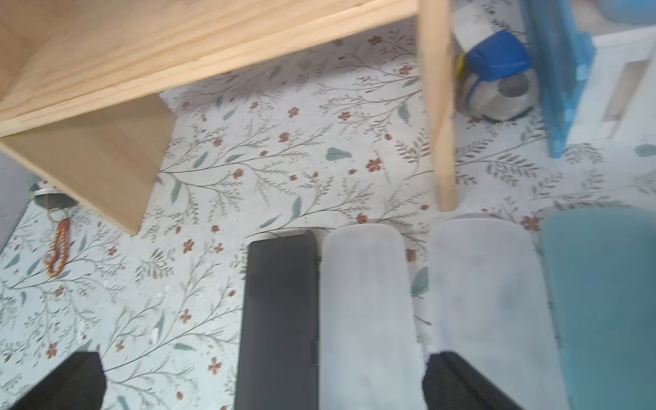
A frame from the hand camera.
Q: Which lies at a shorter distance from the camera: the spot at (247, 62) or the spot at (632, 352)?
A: the spot at (247, 62)
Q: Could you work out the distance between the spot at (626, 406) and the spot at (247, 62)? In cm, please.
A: 30.3cm
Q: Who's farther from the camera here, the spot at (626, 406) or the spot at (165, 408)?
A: the spot at (165, 408)
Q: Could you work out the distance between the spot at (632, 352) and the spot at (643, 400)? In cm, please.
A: 2.5cm
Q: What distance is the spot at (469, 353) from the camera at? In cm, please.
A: 29.2cm
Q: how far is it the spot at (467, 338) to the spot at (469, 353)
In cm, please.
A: 0.9cm
